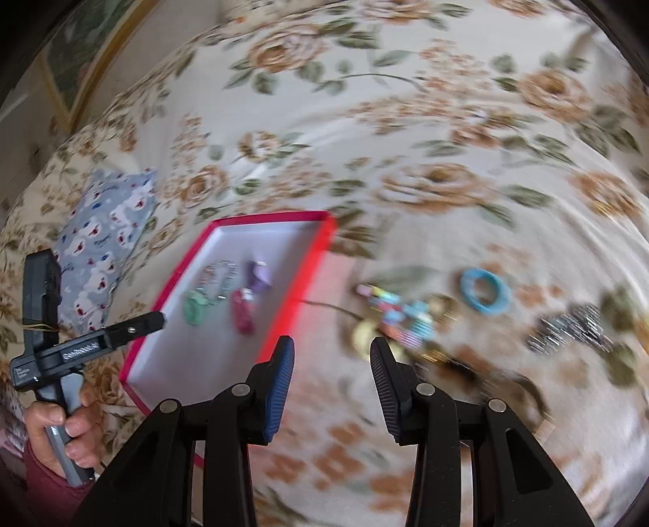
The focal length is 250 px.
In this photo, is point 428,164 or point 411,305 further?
point 428,164

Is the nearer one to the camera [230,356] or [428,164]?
[230,356]

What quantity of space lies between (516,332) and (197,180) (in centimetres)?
68.9

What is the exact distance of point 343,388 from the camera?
17.1 centimetres

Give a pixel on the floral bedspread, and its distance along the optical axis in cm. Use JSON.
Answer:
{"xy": [365, 134], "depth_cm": 41.6}

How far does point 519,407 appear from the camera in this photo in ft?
0.366

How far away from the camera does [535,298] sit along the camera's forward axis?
0.496 ft

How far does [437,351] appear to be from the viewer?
166 mm

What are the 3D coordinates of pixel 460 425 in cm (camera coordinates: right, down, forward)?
(4.2, 4.8, 6.2)

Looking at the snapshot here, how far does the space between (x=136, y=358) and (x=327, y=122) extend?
0.541 m

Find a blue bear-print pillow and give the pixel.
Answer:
(103,235)

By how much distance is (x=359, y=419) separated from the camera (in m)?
0.151

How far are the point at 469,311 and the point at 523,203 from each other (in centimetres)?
15.3

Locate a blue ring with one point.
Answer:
(484, 291)

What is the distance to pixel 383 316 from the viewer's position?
7.63 inches

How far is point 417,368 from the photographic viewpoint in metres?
0.163

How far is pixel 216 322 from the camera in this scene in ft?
0.866

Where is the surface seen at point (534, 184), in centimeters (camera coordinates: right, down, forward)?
(25.3, -11.6, 21.5)

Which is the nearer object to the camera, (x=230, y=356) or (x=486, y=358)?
(x=486, y=358)

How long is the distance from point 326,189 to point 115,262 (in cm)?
63.1
